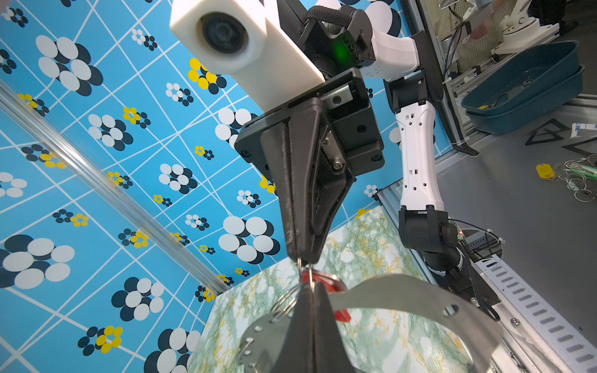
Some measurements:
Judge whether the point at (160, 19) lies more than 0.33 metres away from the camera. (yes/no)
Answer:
yes
